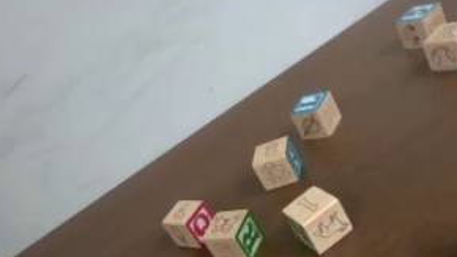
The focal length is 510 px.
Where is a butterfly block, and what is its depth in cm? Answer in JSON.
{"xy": [314, 212], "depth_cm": 34.3}
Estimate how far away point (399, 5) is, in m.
0.595
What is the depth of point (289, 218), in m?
0.358
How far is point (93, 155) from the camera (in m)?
0.621
